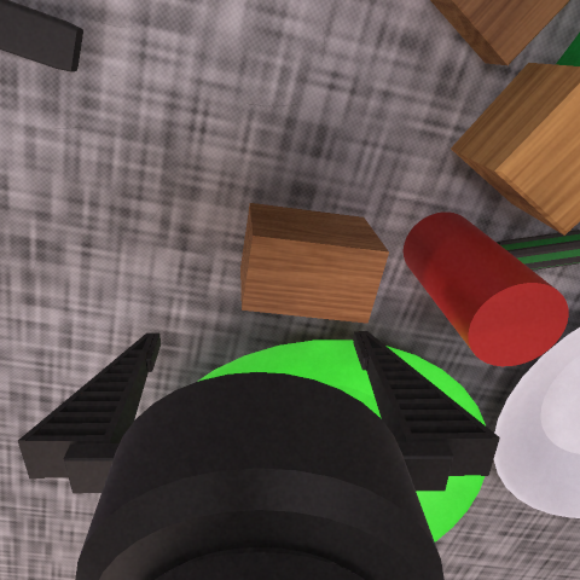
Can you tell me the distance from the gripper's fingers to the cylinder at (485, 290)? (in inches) approx. 3.4 inches
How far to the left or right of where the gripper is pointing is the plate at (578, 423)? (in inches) 8.0 inches right
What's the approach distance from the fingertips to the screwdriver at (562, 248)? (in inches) approx. 2.3 inches
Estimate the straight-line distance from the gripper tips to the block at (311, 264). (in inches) approx. 1.6 inches
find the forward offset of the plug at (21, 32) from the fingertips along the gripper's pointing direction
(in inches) approx. 2.1 inches
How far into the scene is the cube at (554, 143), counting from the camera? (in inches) approx. 6.9 inches
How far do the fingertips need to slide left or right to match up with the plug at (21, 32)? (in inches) 3.6 inches left
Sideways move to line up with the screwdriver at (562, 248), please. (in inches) 5.8 inches right
